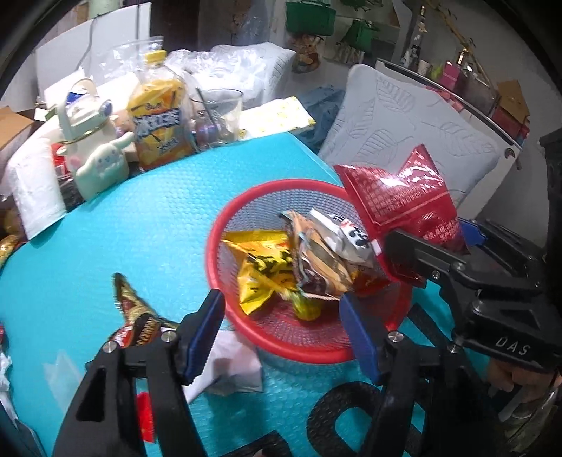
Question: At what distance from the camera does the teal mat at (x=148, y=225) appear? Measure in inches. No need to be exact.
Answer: 9

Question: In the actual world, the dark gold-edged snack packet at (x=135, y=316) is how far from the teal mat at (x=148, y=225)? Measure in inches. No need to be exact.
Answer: 5

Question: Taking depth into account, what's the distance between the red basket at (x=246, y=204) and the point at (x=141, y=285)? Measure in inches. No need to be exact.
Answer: 5

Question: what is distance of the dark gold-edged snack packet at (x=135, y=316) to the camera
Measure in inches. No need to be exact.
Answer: 5

